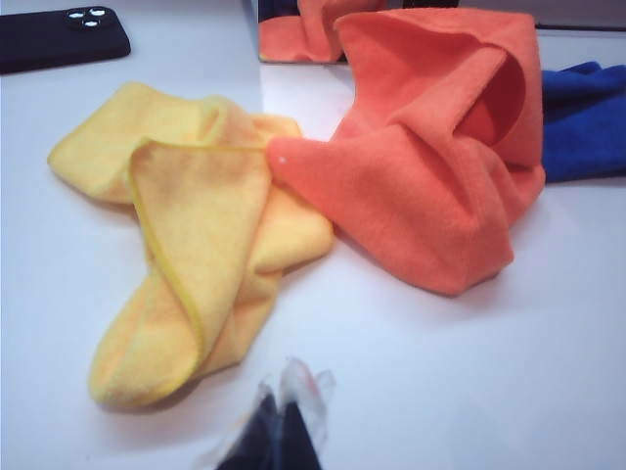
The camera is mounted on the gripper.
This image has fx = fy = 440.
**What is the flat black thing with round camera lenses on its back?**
It is a smartphone lying face down.

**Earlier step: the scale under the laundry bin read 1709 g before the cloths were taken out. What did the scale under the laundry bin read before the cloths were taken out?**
1709 g

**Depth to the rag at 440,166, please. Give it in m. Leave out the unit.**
0.259

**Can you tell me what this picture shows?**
Several crumpled, brightly coloured cloths lie on a white surface, with a black phone near the corner and the dark tips of a gripper at the bottom edge.

